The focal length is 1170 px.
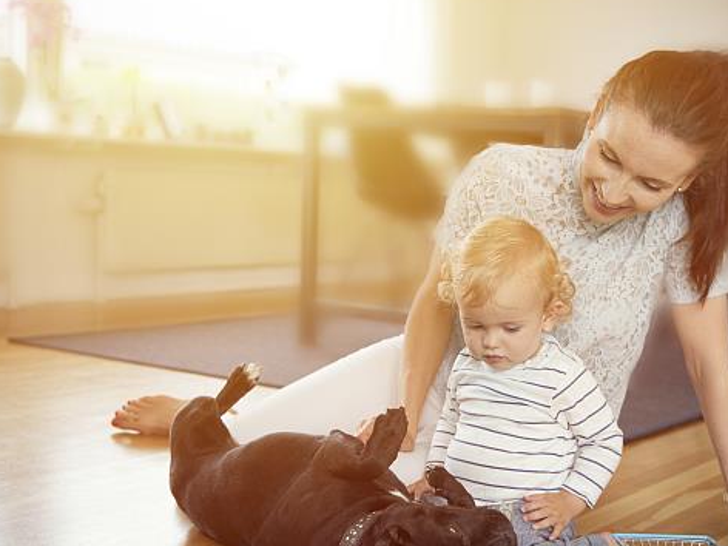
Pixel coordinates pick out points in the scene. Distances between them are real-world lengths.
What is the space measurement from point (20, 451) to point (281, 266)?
334cm

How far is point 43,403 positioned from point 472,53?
4547 mm

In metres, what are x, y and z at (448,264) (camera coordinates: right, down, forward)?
(0.13, -0.01, 1.75)

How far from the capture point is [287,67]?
5.83 metres

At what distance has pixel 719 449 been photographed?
178cm

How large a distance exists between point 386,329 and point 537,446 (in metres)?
2.95

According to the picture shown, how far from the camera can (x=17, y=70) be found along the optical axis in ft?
14.4

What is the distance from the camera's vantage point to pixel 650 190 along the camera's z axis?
1598 millimetres

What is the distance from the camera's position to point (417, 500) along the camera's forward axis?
158 cm

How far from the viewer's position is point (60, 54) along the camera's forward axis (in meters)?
4.77

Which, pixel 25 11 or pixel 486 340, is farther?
pixel 25 11

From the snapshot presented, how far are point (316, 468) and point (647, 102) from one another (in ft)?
2.13

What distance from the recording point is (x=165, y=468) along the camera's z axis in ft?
7.29

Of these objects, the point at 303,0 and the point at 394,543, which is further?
the point at 303,0

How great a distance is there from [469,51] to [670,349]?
3119 mm

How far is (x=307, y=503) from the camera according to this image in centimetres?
149

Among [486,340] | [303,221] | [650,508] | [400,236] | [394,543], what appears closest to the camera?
[394,543]

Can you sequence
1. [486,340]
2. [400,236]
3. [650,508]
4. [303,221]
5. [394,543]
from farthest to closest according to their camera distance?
[400,236] → [303,221] → [650,508] → [486,340] → [394,543]

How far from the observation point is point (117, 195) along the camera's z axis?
4.78 m

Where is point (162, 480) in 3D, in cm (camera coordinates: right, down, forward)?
(-37, 38, 213)

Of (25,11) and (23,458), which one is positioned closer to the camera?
(23,458)

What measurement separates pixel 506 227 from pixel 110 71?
3.76 meters

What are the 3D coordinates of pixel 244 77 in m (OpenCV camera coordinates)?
(-0.58, -0.95, 5.70)
